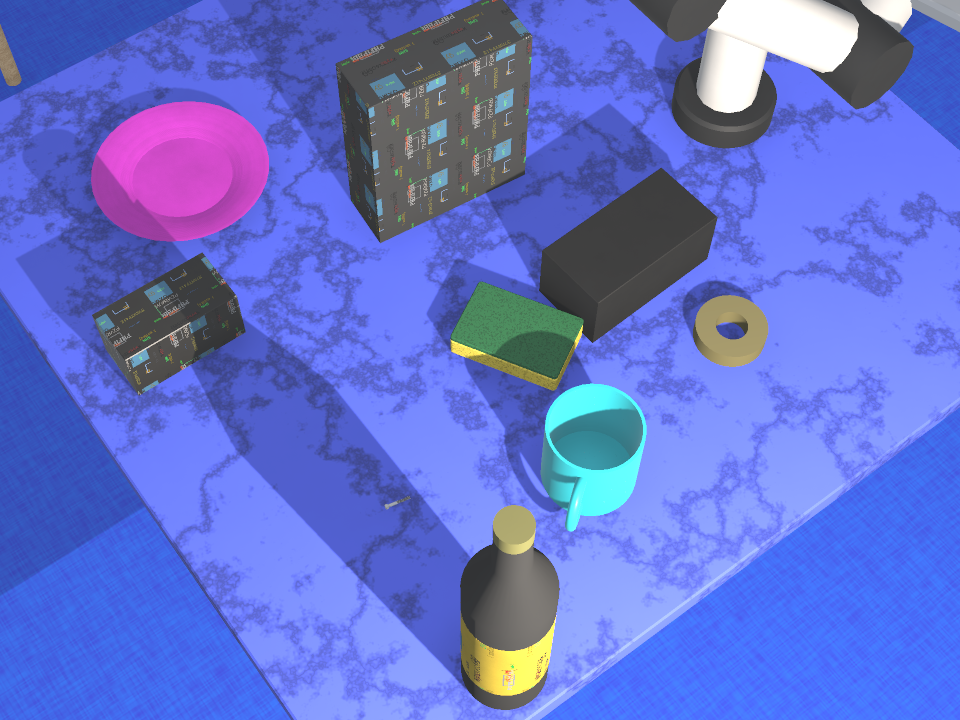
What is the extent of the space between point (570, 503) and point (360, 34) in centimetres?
65.8

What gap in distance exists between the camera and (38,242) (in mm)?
1486

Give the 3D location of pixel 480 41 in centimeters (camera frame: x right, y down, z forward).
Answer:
(0.0, -29.8, 135.0)

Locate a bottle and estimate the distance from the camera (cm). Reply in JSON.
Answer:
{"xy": [508, 614], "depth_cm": 106.7}

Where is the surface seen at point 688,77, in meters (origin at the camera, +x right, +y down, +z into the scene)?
(0.226, -0.306, 1.562)

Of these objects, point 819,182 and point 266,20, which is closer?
point 819,182

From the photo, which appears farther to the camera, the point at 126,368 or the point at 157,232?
the point at 157,232

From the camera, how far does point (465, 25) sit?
136.0 centimetres

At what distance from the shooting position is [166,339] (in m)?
1.354

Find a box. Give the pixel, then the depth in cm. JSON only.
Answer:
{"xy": [170, 323], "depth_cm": 135.8}

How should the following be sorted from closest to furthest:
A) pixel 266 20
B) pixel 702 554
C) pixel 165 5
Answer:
pixel 702 554
pixel 266 20
pixel 165 5

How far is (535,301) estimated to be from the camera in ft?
4.657

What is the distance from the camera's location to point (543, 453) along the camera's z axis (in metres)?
1.312

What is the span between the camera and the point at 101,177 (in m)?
1.511

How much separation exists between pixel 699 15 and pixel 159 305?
57.0 cm

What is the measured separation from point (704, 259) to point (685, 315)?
0.070m

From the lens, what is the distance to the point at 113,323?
1.357m

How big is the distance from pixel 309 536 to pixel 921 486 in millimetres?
1224

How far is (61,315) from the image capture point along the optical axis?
4.726ft
